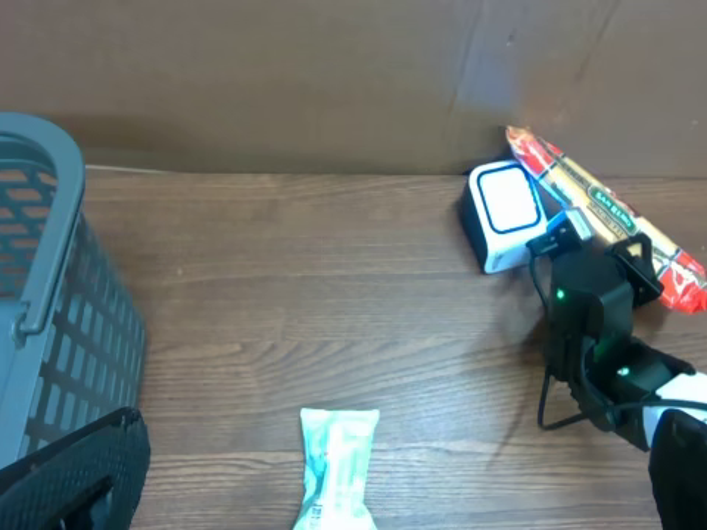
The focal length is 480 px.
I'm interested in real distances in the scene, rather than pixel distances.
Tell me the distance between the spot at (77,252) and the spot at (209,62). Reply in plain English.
Between the spot at (77,252) and the spot at (209,62), the distance is 11.2 inches.
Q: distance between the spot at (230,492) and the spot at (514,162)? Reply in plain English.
The estimated distance from the spot at (514,162) to the spot at (230,492) is 20.0 inches.
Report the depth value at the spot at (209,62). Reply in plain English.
The spot at (209,62) appears at a camera distance of 21.8 inches.
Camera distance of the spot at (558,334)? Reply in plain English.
The depth of the spot at (558,334) is 18.0 inches.
